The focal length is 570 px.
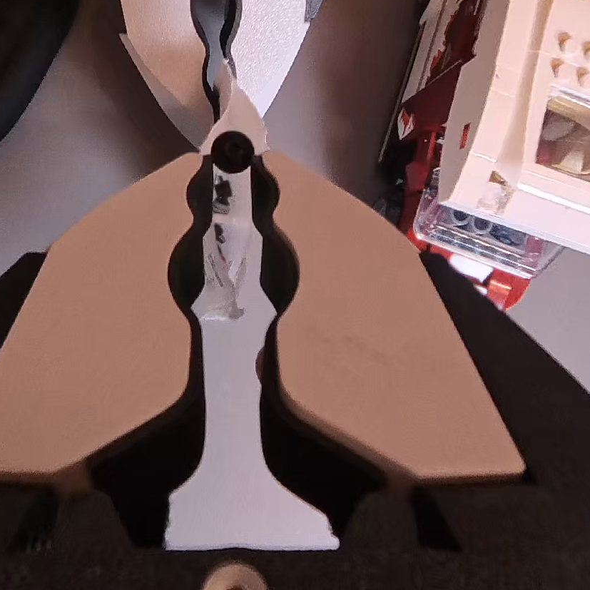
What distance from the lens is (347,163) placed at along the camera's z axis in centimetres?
24.0

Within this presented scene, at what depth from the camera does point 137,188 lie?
0.352ft

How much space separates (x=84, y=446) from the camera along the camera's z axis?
0.07 m

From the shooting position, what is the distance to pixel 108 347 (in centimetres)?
7.8

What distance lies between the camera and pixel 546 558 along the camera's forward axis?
2.53 inches

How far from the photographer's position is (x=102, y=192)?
217 millimetres

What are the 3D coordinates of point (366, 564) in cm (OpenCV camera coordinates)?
(0.6, 2.3, 5.8)

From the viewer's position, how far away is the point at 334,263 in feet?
0.31

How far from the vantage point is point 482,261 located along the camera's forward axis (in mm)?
207

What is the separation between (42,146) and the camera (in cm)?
21.1
